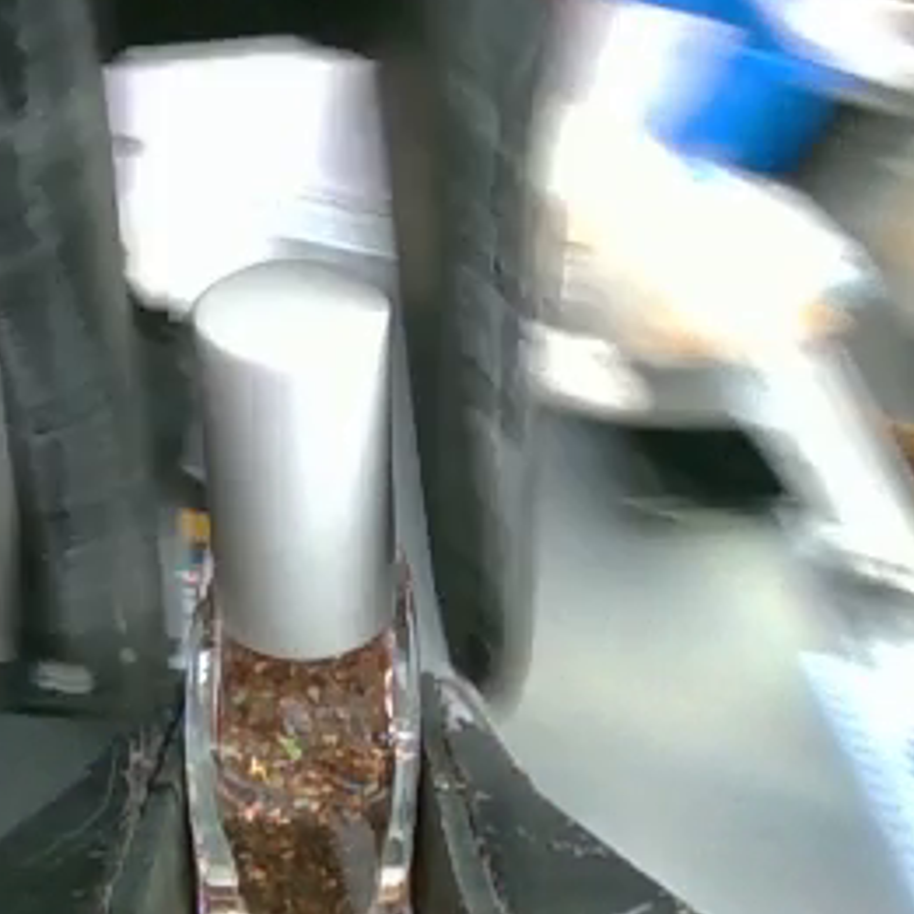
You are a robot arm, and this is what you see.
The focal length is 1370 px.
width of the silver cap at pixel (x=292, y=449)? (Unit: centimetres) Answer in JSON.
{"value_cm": 1.5}
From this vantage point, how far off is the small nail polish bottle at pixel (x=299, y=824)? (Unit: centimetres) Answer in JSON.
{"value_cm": 11.9}
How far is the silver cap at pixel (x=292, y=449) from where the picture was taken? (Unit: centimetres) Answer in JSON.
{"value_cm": 10.6}
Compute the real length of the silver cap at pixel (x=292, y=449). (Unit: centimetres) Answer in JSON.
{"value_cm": 3.2}
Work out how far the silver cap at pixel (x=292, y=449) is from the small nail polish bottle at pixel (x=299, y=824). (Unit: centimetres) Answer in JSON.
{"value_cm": 3.4}
